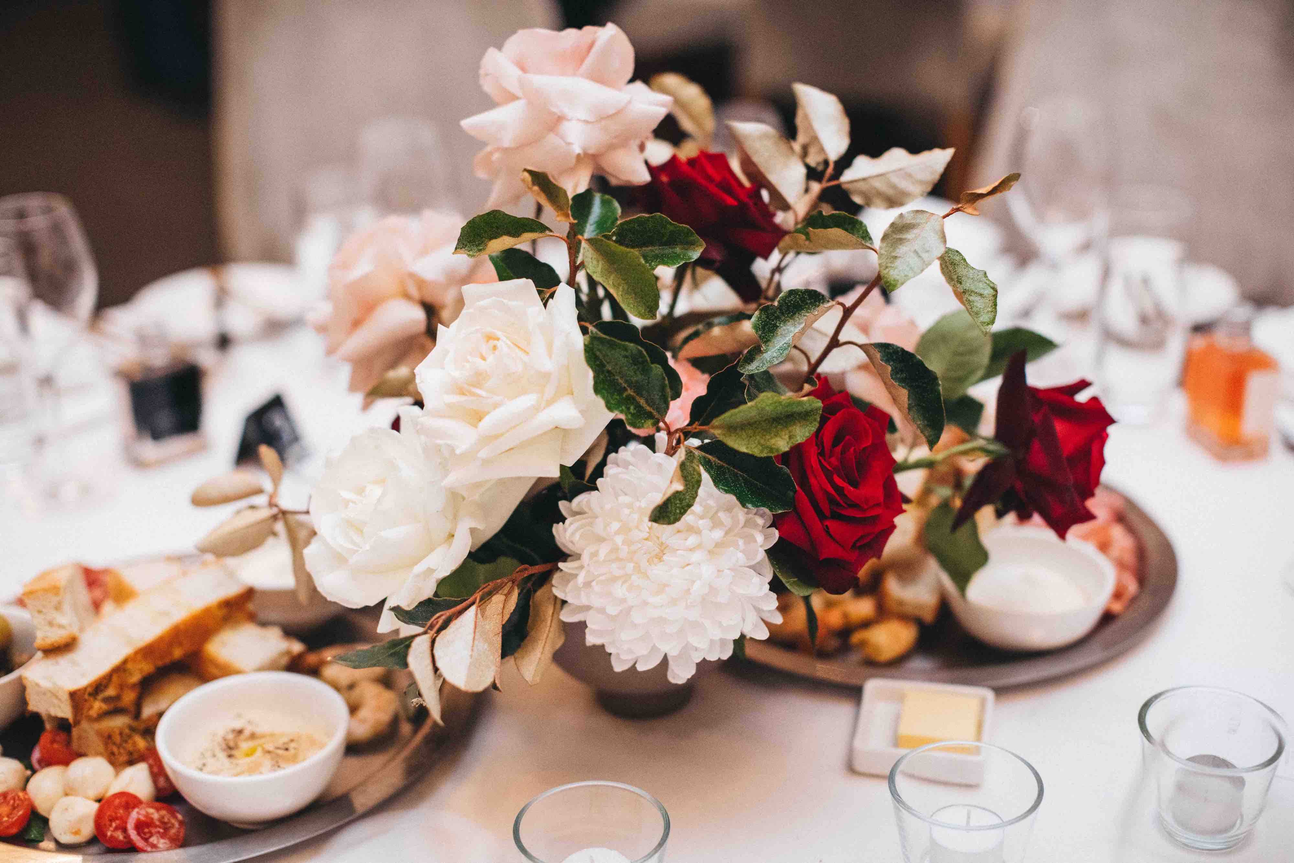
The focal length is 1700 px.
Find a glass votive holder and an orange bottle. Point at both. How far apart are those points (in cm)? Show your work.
Glass votive holder: pixel (1210, 762), depth ≈ 85.3 cm
Orange bottle: pixel (1231, 390), depth ≈ 119.4 cm
Difference across the image ≈ 23.3 cm
Depth difference = 119.4 - 85.3 = 34.1 cm
Total distance = √(difference across the image² + depth difference²) = √(23.3² + 34.1²) = 41.3 cm
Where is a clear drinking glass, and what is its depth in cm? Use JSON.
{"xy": [1143, 303], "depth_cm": 126.2}
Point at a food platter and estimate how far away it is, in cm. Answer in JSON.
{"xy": [994, 663], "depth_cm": 97.2}
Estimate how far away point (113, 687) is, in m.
0.903
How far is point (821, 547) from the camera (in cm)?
79.7
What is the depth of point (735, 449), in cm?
78.4
